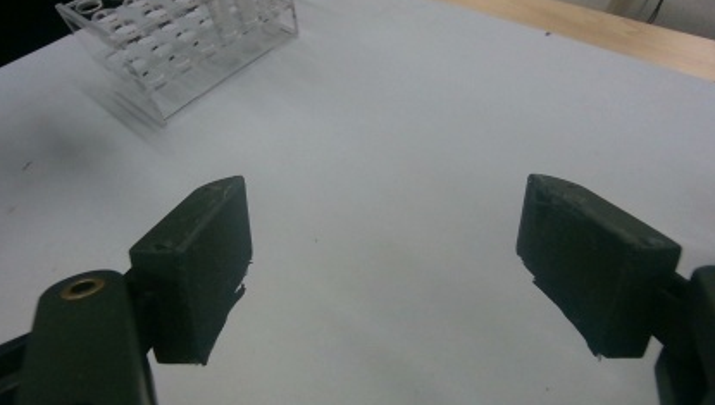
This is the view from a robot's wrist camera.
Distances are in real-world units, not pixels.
The spot at x=195, y=87 and the spot at x=710, y=212 sit about 36.9 centimetres from each other.
In this photo, of the spot at x=710, y=212 and the spot at x=407, y=355, the one closer to the camera is the spot at x=407, y=355.
The spot at x=123, y=109 is farther from the camera than the spot at x=281, y=319 by 10.8 centimetres.
